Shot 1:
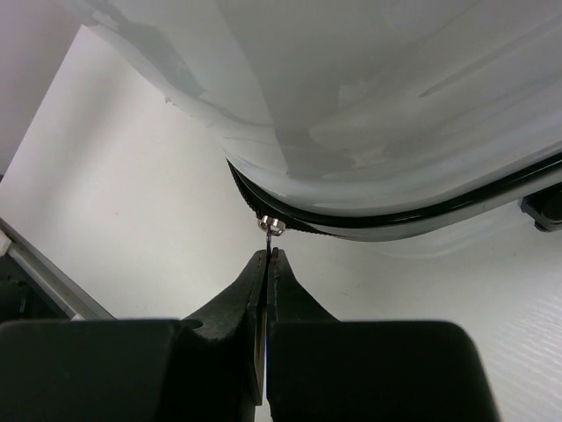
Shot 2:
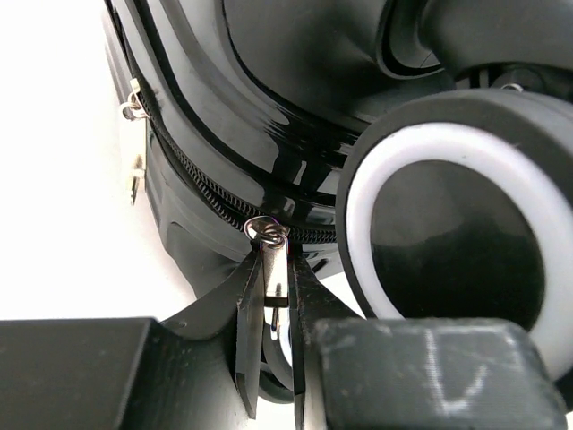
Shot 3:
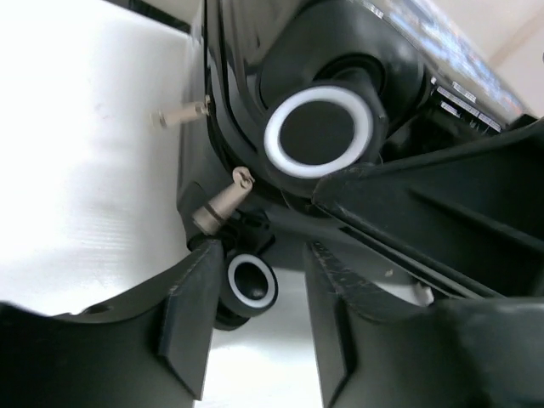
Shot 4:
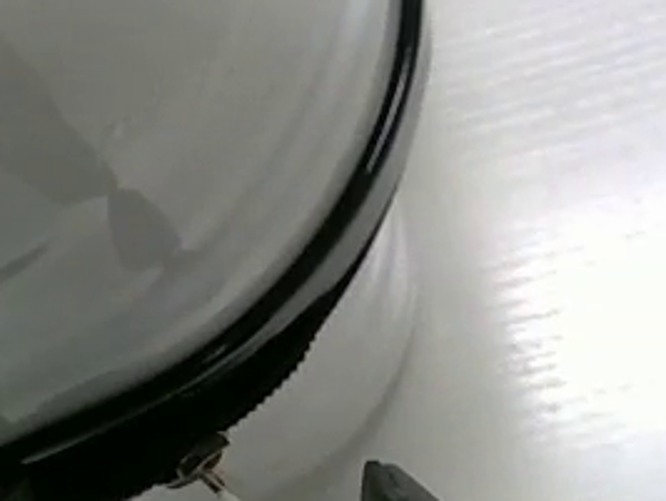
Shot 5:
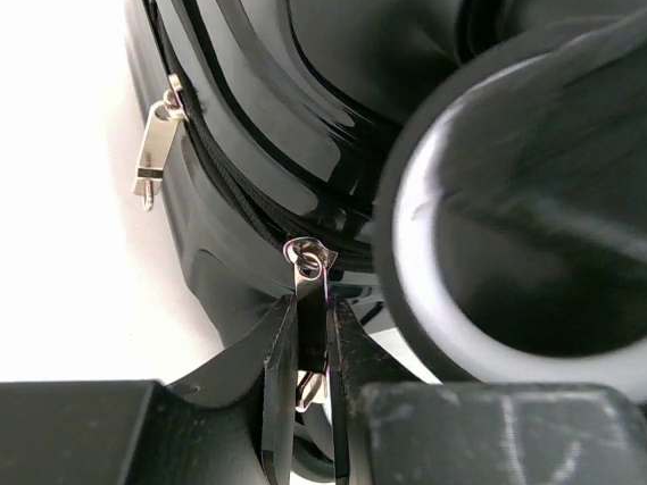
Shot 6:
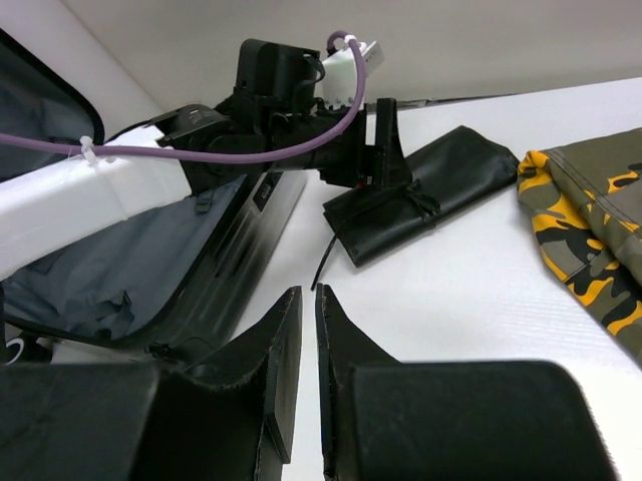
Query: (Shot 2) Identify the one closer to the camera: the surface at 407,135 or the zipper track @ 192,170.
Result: The surface at 407,135.
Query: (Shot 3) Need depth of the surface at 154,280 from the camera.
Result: It's 9.6 cm away.
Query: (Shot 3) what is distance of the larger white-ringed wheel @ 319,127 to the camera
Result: Around 15.6 cm.
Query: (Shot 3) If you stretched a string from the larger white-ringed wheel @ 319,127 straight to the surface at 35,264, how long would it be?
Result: Looks like 22.0 cm.
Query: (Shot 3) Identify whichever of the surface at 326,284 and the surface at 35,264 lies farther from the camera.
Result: That would be the surface at 35,264.
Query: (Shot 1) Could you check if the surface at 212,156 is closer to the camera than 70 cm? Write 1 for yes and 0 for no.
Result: 1
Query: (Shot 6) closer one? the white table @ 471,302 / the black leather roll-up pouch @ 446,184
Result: The white table is closer to the camera.
